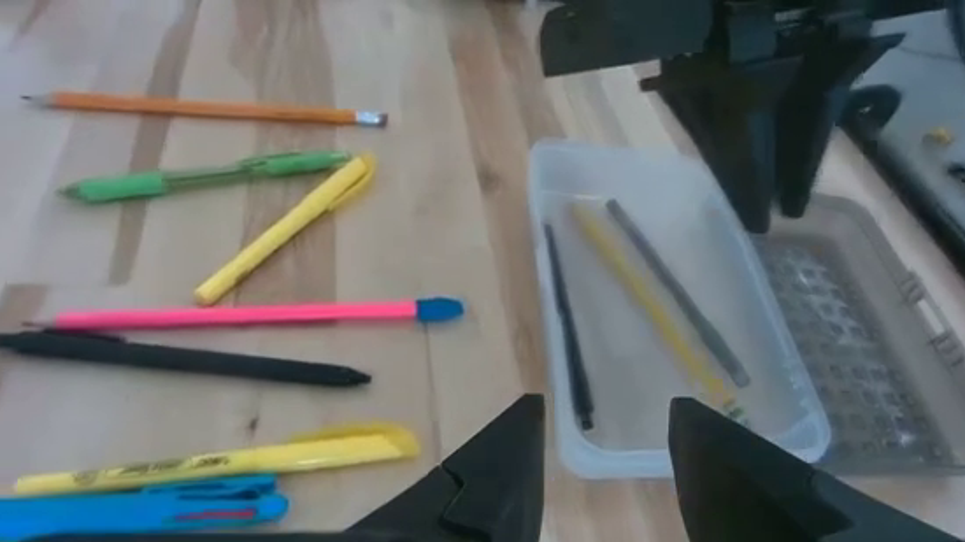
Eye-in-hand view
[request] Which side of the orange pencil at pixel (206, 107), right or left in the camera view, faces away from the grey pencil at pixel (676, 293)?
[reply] left
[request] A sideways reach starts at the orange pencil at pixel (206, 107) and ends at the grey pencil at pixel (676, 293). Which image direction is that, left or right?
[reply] right
